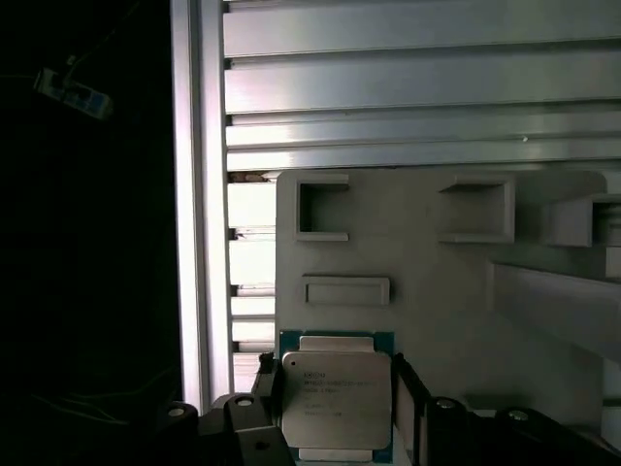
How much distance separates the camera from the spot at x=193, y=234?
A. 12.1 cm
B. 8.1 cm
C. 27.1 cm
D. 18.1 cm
C
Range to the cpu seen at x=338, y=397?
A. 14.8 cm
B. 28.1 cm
A
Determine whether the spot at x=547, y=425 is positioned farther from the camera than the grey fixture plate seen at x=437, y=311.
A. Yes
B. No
B
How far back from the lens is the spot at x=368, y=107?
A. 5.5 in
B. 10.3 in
B
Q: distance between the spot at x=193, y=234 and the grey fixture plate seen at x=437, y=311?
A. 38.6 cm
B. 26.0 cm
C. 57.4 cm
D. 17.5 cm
D
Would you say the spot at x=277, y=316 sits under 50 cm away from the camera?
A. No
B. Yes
B
